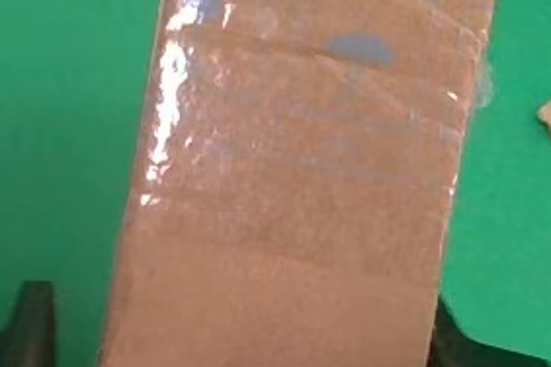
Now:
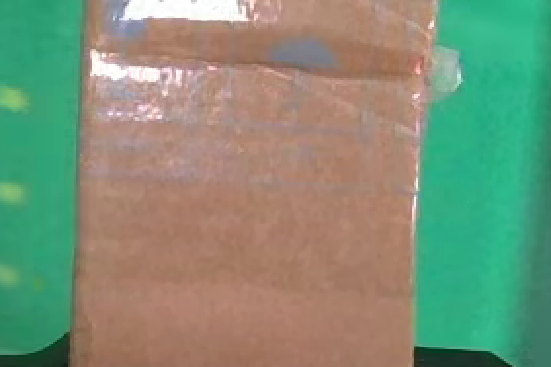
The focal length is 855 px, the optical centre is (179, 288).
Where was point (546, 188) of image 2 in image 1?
out of view
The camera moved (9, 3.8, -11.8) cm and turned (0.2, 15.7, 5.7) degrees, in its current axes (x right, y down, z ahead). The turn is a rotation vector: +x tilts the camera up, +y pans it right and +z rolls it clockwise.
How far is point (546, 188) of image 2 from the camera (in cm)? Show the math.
In image 1: out of view, so can't triangulate
Depth by eye ≈ 55.3 cm
